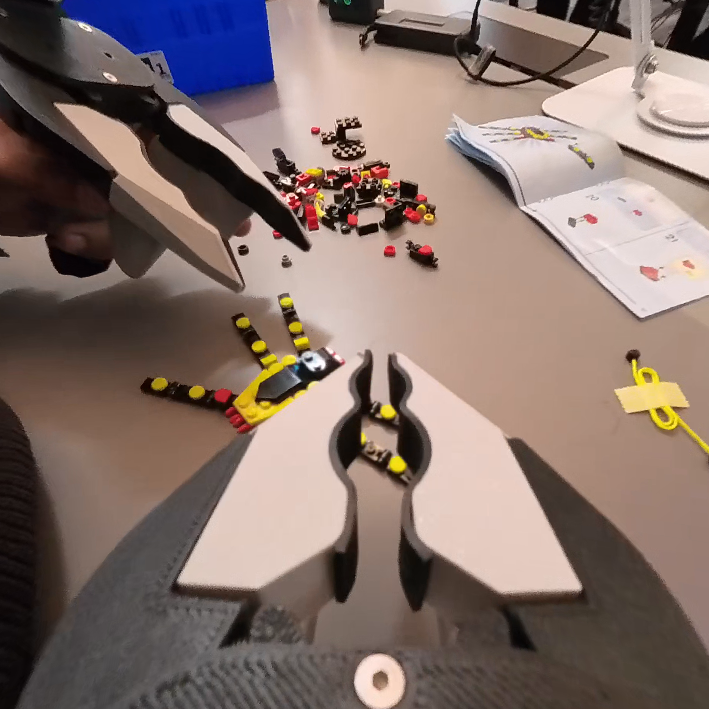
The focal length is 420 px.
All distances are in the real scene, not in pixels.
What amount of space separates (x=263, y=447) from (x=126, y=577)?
34 millimetres

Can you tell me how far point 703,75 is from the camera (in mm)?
465

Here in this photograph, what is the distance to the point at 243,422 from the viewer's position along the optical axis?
0.207 metres

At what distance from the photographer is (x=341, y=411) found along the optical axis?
102 mm

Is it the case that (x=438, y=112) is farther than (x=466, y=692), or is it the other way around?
(x=438, y=112)

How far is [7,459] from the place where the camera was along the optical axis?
189 millimetres

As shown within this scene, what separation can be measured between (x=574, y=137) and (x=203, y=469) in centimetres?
40.5

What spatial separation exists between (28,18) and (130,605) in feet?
0.878

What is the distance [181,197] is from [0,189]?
0.108 meters

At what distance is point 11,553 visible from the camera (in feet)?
0.544

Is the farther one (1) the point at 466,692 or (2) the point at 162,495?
(2) the point at 162,495

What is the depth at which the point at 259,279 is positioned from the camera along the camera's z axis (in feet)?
0.993

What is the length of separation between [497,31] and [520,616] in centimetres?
74.3

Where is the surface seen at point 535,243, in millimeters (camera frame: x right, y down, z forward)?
(133, -79, 305)

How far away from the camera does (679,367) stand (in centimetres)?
22.3

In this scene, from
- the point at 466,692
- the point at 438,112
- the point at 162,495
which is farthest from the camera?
the point at 438,112

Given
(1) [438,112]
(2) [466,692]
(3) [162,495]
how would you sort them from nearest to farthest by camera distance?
(2) [466,692] → (3) [162,495] → (1) [438,112]

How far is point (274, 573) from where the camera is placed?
2.51 inches

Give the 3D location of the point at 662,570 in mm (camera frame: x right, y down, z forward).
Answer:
(129, 91, 158)

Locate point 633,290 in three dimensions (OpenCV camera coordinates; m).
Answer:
(0.181, -0.039, 0.263)

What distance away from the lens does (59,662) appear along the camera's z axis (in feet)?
0.177

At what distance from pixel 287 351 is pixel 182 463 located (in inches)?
3.35
